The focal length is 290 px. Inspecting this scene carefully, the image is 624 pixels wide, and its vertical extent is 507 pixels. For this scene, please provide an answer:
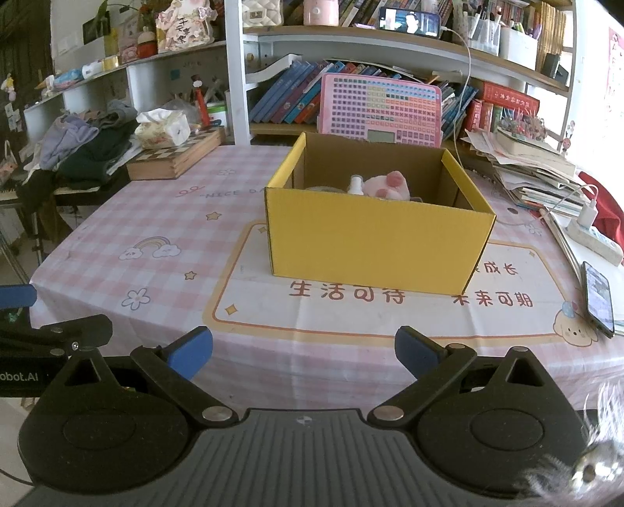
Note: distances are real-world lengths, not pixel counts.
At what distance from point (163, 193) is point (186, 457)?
1.956 feet

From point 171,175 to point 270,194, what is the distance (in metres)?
0.421

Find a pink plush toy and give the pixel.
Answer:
(388, 185)

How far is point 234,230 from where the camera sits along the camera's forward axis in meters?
0.435

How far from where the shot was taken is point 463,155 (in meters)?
0.672

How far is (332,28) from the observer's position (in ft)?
1.760

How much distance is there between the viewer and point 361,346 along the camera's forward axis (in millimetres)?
280

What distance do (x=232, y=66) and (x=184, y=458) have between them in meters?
0.803

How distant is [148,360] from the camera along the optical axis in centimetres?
7.6

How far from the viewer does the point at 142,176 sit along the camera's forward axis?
0.601 meters

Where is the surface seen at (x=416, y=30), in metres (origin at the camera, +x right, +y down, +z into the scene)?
(0.279, -0.562, 0.509)

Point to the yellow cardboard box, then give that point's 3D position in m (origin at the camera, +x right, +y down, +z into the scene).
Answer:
[376, 242], at (0.078, -0.019, 0.299)

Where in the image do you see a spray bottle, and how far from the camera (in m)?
(355, 184), 0.378 m

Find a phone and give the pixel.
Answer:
(599, 298)

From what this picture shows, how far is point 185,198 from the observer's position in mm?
523

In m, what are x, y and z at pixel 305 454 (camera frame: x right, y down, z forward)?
(0.001, 0.034, 0.043)

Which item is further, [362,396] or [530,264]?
[530,264]

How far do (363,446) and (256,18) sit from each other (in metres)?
0.820

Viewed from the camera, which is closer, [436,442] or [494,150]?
[436,442]

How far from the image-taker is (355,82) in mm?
644

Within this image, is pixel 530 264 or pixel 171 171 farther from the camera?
pixel 171 171
